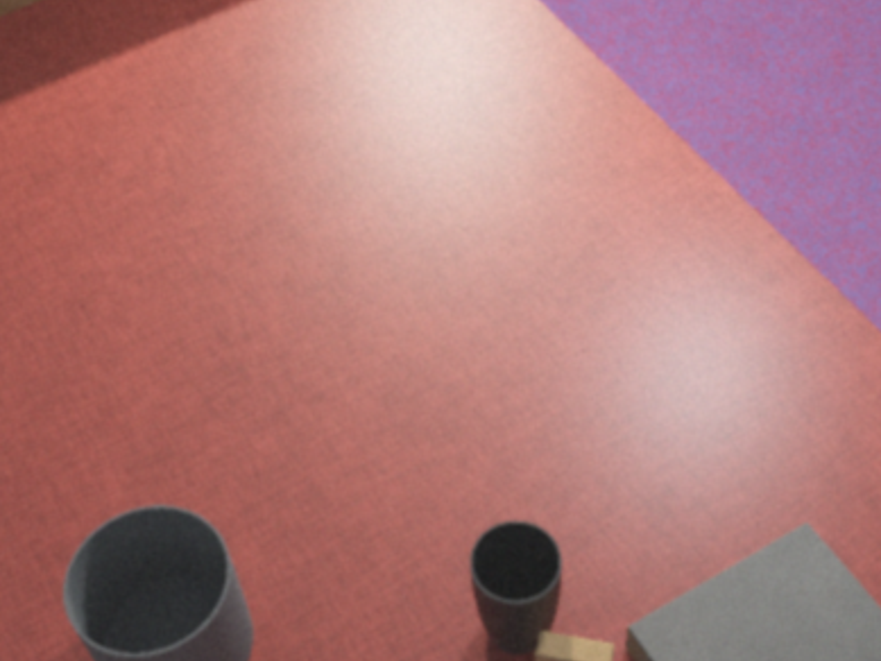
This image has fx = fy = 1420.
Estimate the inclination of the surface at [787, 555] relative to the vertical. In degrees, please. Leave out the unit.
90
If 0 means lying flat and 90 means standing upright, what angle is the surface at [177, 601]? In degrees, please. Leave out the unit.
0
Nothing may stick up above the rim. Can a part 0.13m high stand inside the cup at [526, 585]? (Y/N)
N
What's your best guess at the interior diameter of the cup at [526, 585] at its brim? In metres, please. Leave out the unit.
0.05
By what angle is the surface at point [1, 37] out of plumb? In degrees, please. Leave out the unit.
90
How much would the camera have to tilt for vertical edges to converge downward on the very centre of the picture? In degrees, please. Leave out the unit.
38
